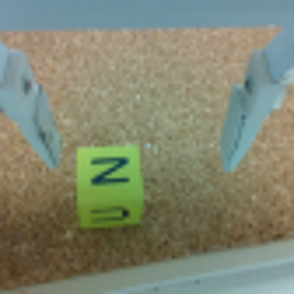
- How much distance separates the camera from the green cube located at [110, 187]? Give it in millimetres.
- It's about 196 mm away.
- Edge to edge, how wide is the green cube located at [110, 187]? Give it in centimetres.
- About 3.3 cm across.
